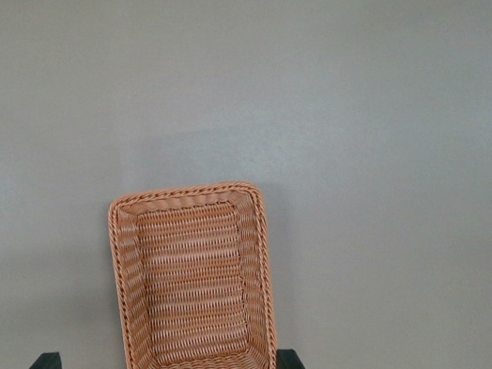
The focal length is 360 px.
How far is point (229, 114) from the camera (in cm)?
61.0
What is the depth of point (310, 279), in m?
0.637
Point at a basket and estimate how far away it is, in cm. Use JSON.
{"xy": [190, 256], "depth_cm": 63.0}
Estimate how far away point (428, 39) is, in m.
0.602
